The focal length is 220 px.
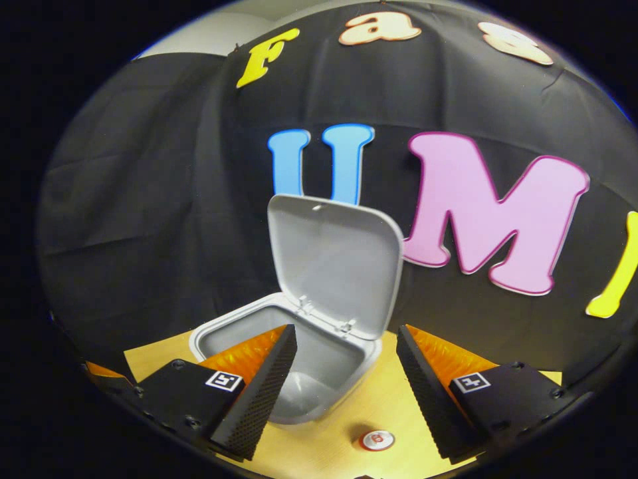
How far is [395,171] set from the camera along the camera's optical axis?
36.7 cm

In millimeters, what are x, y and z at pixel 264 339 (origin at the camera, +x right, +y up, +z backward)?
(-36, -72, -119)

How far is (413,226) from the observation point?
1.242 ft

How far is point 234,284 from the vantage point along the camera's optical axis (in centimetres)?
87.8

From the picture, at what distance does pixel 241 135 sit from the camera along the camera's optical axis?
536 millimetres

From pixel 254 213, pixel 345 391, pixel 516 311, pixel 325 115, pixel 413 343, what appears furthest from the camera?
pixel 254 213

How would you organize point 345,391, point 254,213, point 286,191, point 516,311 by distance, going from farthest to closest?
1. point 254,213
2. point 286,191
3. point 516,311
4. point 345,391

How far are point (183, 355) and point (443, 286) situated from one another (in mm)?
735

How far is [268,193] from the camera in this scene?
619 mm

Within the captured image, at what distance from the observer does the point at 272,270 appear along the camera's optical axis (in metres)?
0.78

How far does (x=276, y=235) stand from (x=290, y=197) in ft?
0.28

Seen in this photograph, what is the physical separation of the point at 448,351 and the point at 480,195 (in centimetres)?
31.6

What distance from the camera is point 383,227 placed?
7.45 inches

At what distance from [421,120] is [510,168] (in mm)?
192

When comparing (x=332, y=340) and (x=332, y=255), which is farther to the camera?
(x=332, y=340)

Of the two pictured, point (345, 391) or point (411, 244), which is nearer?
point (345, 391)

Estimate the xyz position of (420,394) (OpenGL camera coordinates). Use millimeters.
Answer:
(49, -91, -71)

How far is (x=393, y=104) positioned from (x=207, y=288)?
3.531ft

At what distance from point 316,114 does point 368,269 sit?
1.515ft

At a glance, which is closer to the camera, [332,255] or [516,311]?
[332,255]

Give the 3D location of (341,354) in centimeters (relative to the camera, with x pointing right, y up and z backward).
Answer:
(3.0, -20.7, -28.9)

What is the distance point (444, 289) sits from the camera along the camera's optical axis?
0.38 metres

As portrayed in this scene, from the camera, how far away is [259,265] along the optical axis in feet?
2.57
